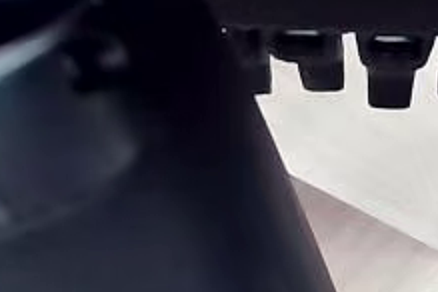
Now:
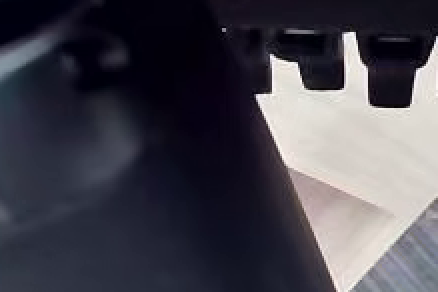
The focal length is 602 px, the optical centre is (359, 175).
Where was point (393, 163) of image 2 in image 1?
out of view
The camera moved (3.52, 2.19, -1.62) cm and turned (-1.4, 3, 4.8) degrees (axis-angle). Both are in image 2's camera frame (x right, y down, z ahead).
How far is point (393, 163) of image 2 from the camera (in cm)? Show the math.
In image 1: out of view, so can't triangulate
Estimated depth ≈ 62.1 cm
